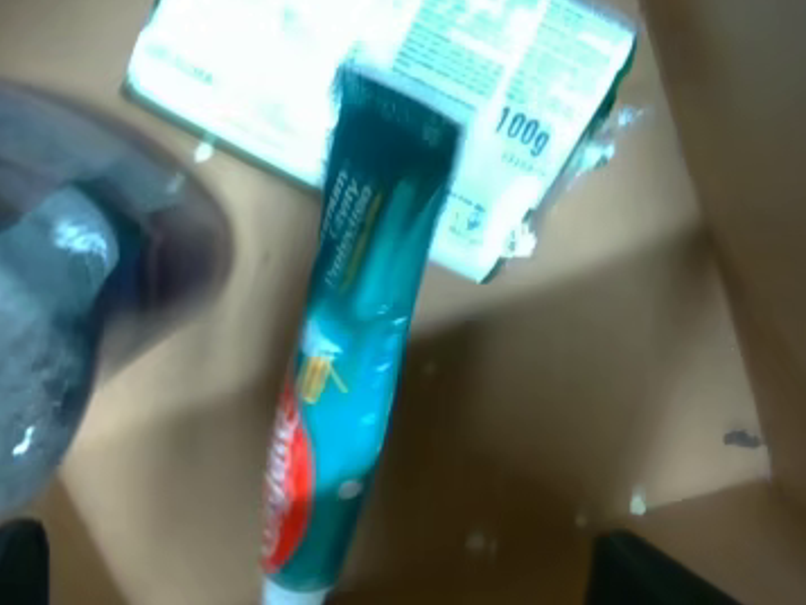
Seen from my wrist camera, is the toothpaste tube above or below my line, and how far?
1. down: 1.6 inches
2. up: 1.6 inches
2.
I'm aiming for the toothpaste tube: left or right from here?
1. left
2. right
2.
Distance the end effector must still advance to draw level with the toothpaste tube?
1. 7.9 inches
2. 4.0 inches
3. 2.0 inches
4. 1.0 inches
3.
